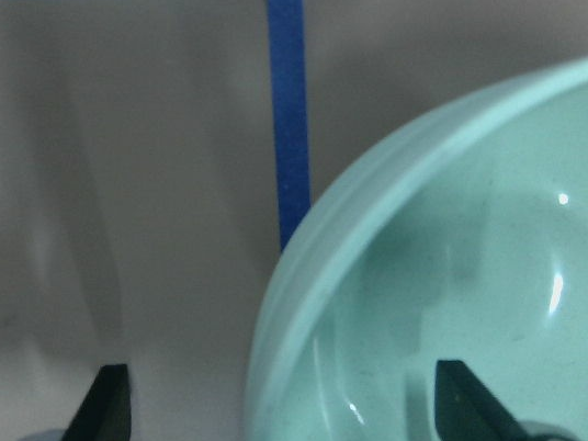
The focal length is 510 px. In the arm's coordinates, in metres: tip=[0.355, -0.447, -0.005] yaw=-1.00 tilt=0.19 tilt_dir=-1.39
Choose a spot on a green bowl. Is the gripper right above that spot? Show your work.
Green bowl: at (442, 249)
Where the gripper would land: (279, 374)
Offset right in the image ≈ 0.048 m
Offset up in the image ≈ 0.041 m
Image right, in the arm's axes = (cos(yaw), sin(yaw)) = (cos(-1.00), sin(-1.00)) = (0.540, -0.841)
Image up, in the arm's axes = (-sin(yaw), cos(yaw)) = (0.841, 0.540)
Move = offset right · image right + offset up · image up = 0.048 · (0.540, -0.841) + 0.041 · (0.841, 0.540) = (0.060, -0.018) m
Target = tip + move = (0.355, -0.447) + (0.060, -0.018) = (0.415, -0.465) m
Length of the move = √(0.060² + (-0.018)²) = 0.063 m
Lined up (within 0.02 m)? 0.063 ≥ 0.02, so no
